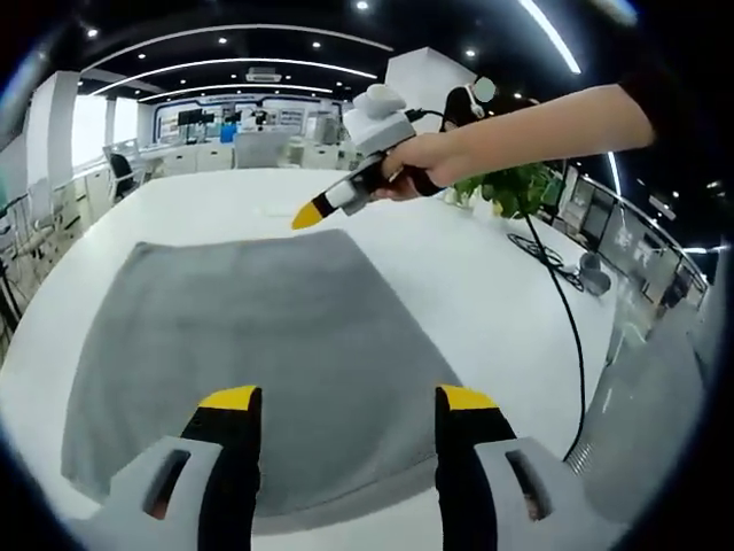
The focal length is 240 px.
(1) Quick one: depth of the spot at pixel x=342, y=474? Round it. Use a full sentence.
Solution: The depth of the spot at pixel x=342, y=474 is 5 inches.
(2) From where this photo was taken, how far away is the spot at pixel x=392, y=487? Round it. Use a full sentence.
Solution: The estimated depth of the spot at pixel x=392, y=487 from the camera is 5 inches.
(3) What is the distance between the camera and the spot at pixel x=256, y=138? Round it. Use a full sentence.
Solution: The range from the camera to the spot at pixel x=256, y=138 is 77 inches.
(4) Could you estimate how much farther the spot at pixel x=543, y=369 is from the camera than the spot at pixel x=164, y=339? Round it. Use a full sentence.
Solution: In this image, the spot at pixel x=543, y=369 is behind the spot at pixel x=164, y=339 by roughly 2 inches.
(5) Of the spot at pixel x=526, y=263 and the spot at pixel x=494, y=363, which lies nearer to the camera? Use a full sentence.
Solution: Of the spot at pixel x=526, y=263 and the spot at pixel x=494, y=363, the lower depth value goes to the spot at pixel x=494, y=363.
